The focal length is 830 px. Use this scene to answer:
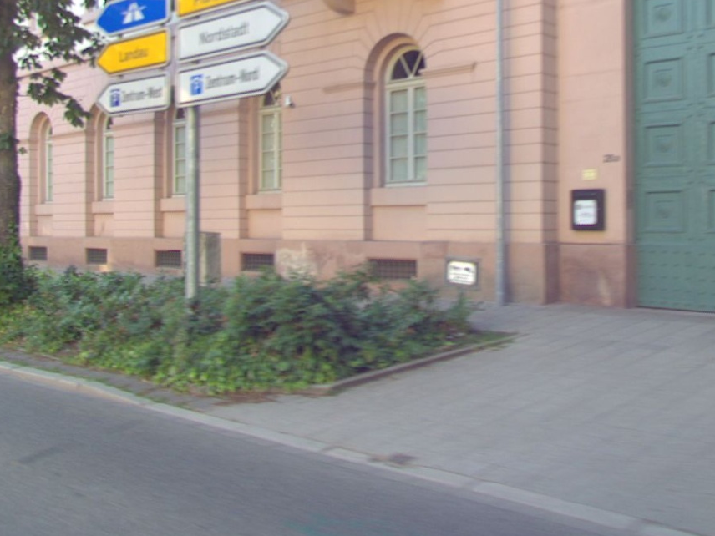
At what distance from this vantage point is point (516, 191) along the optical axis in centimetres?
1188

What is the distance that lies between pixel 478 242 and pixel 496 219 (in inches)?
17.9

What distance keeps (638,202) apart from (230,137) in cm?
882

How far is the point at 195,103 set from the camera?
28.5 ft

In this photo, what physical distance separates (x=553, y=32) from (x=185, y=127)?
9771mm

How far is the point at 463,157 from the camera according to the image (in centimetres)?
1246

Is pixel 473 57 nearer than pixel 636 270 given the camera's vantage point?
No

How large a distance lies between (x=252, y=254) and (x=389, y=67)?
4836mm

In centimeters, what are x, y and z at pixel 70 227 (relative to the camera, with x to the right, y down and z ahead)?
(-739, -103, 2163)

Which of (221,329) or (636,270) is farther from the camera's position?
(636,270)

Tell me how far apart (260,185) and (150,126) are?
359 cm

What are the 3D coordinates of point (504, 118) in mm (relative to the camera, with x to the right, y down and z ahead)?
(2112, -2084, 11751)

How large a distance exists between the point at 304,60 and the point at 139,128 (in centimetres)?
618

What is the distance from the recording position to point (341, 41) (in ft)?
46.4

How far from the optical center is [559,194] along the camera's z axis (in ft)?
39.0

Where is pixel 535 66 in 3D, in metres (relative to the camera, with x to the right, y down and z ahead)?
(2.52, -2.77, 11.57)

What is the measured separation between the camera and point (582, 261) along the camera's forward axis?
11.6 metres

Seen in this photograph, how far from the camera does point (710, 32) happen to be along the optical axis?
10.6 m

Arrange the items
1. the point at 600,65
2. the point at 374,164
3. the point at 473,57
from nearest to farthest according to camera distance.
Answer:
the point at 600,65, the point at 473,57, the point at 374,164

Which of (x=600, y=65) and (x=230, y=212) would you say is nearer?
(x=600, y=65)

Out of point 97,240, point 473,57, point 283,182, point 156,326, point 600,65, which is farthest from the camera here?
point 97,240

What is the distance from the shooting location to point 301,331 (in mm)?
7485

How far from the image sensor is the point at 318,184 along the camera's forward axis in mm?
14601
